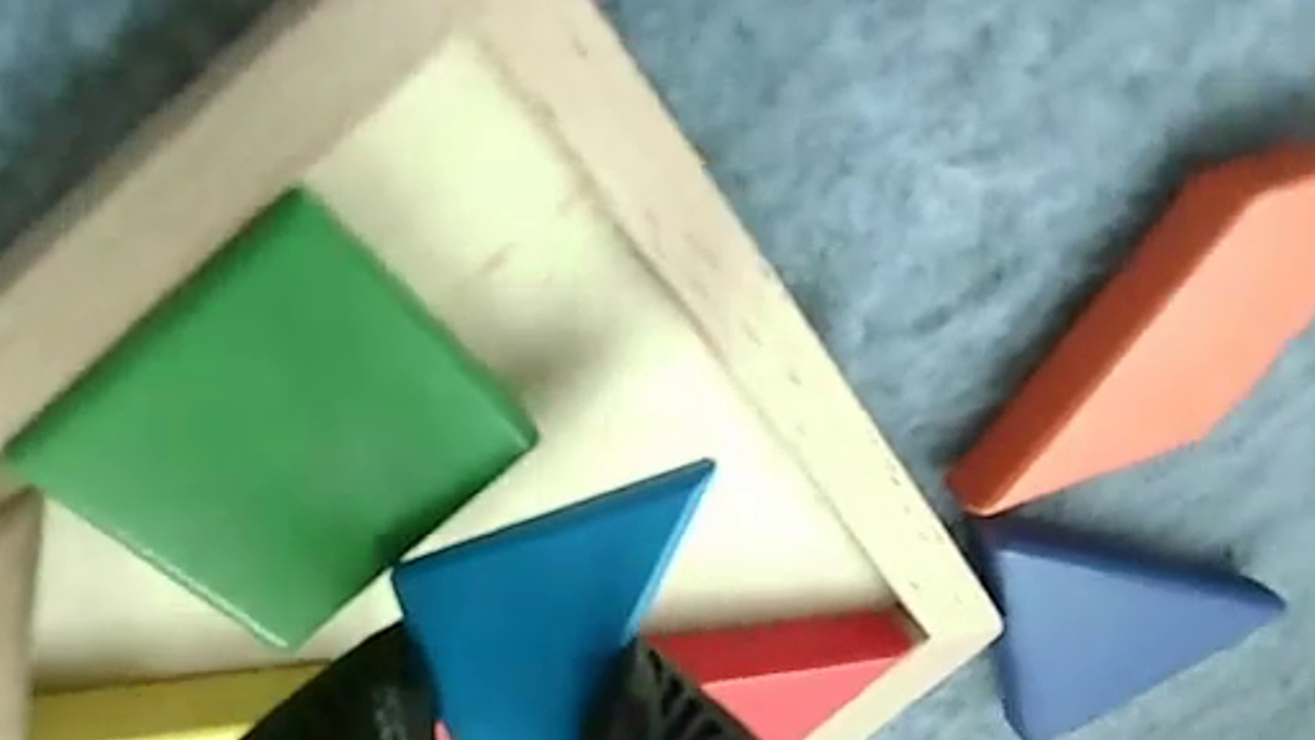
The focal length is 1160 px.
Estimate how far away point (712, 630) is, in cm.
14.6
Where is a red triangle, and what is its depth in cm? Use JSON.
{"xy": [769, 669], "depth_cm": 14.2}
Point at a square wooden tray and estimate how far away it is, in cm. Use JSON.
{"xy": [717, 273], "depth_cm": 11.2}
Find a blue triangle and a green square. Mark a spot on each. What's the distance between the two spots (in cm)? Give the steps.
Blue triangle: pixel (550, 592), depth ≈ 11.0 cm
Green square: pixel (268, 440), depth ≈ 10.1 cm
Gap across the image ≈ 2.8 cm
Depth gap = 11.0 − 10.1 = 0.9 cm
Distance = √(gap across the image² + depth gap²) = √(2.8² + 0.9²) = 2.9 cm
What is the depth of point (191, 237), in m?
0.09
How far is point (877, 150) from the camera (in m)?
0.12
